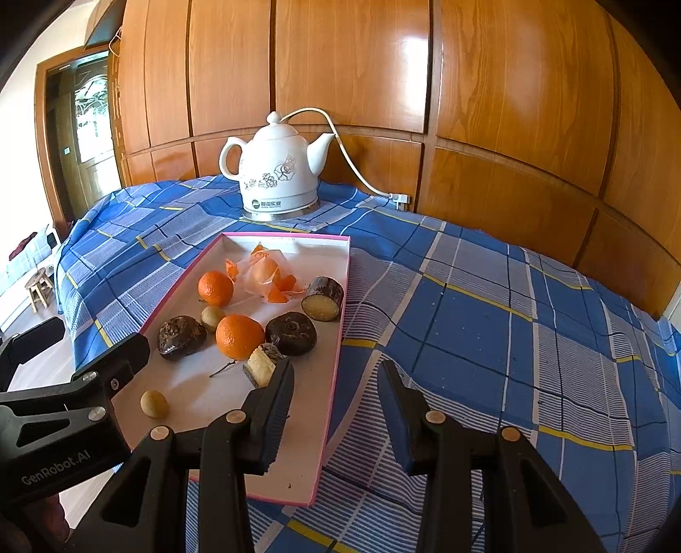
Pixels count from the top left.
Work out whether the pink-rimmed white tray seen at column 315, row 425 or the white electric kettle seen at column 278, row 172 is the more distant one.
white electric kettle
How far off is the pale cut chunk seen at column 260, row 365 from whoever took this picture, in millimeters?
178
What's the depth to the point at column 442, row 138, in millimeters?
405
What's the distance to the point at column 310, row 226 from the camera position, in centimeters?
40.1
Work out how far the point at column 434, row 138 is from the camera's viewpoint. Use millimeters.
412
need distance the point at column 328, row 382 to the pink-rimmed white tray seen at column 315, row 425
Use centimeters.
3.7
